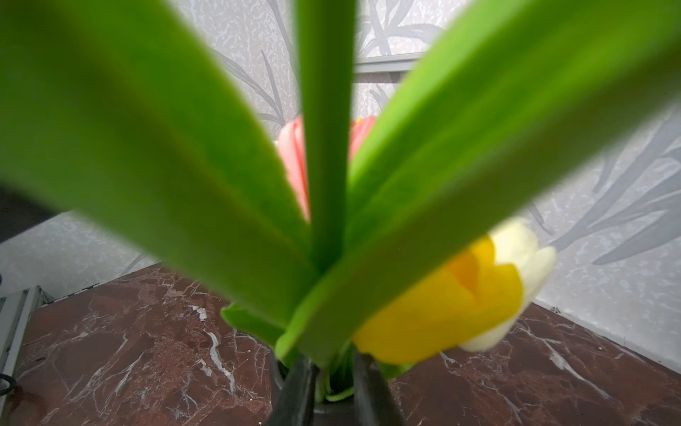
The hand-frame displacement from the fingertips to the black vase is 1 millimeter right, 46 millimeters down and 2 millimeters forward.
